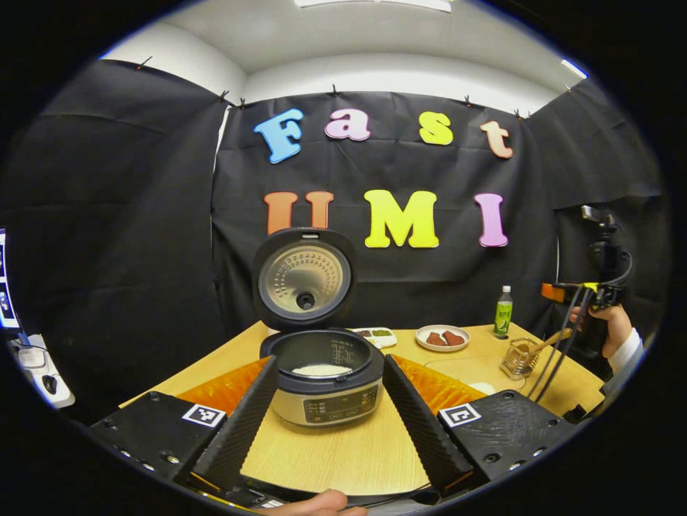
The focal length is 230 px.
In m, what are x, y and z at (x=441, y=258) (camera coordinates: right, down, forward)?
(0.472, 0.000, 1.025)

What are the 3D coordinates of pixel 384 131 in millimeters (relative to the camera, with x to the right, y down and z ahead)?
(218, -753, 1016)

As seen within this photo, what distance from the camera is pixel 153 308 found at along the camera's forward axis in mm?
723

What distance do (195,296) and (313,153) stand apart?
3.275 ft

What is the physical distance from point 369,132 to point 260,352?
118.4cm

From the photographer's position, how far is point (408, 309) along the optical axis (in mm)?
1053

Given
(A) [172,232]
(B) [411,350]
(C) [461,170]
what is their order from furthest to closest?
(C) [461,170] → (A) [172,232] → (B) [411,350]

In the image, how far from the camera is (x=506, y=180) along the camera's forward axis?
2.868 feet

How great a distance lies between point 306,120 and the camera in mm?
1038

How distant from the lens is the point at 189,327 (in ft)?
2.892

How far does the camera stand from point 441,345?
676mm

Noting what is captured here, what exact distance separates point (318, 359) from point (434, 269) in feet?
2.477

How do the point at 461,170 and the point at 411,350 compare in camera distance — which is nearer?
the point at 411,350

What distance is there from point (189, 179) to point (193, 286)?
1.957 feet

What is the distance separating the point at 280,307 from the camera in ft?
1.618

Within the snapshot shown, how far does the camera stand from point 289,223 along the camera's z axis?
3.425 ft

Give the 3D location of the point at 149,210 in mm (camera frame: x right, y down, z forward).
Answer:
(-836, -240, 699)

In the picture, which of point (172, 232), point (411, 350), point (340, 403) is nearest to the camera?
point (340, 403)

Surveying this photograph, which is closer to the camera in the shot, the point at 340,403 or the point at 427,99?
the point at 340,403

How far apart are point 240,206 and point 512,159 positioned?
1453 mm

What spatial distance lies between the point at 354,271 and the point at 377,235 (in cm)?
57.4

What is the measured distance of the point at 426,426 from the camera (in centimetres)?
6.5

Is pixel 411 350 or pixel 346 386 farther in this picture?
pixel 411 350
